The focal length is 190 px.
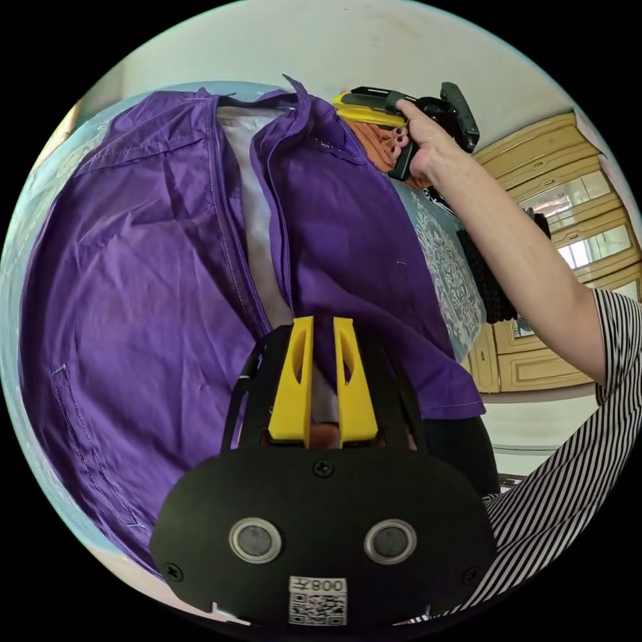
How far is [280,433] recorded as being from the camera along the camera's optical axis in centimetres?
6.2

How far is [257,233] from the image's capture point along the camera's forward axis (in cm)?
20.4

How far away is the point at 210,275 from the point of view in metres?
0.148

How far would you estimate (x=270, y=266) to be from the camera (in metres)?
0.204

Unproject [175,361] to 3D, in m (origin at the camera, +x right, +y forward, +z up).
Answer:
(-0.133, 0.137, -0.031)

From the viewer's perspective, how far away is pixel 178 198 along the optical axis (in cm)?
15.2

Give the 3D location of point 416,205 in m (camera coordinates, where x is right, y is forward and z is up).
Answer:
(0.284, 0.458, 0.366)

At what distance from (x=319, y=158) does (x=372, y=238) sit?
186mm

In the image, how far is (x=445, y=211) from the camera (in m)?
0.616

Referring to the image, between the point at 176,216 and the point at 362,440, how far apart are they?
26.2 cm

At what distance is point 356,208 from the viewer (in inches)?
10.86

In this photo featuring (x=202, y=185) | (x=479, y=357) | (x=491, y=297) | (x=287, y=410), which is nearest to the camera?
(x=287, y=410)

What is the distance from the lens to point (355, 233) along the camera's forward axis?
0.863 feet

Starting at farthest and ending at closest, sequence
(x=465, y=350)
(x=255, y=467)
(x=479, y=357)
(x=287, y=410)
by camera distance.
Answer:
(x=479, y=357), (x=465, y=350), (x=287, y=410), (x=255, y=467)

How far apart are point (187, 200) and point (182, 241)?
0.246ft

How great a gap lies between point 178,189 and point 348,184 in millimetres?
274

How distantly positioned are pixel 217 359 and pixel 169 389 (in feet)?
0.185

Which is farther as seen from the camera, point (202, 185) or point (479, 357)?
point (479, 357)

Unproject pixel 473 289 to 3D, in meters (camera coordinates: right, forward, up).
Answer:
(0.560, 0.562, 0.137)

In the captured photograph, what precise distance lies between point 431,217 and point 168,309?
70.1 cm

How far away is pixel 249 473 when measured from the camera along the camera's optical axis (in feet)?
0.143

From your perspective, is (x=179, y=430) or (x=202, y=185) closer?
(x=179, y=430)

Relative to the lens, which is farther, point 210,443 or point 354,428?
point 210,443
